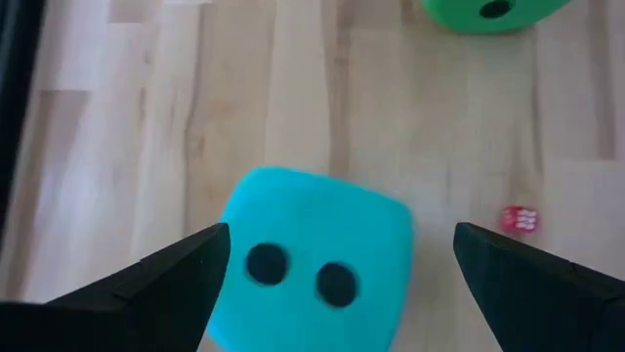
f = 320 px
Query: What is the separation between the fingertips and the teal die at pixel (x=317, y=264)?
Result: approximately 2.1 centimeters
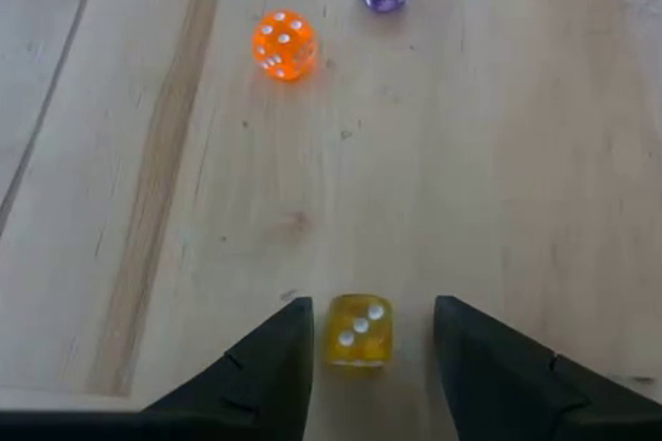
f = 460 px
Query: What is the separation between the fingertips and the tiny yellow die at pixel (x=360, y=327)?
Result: approximately 0.7 centimeters
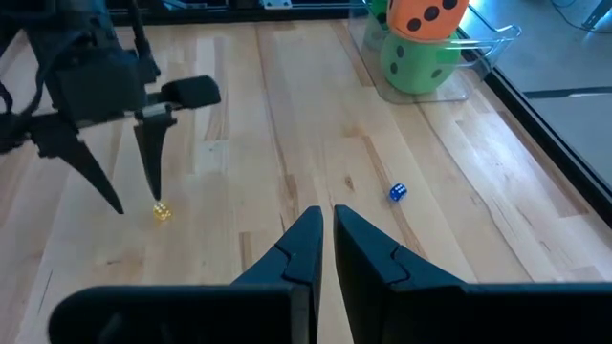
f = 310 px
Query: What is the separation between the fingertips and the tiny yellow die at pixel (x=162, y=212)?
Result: approximately 25.7 centimeters
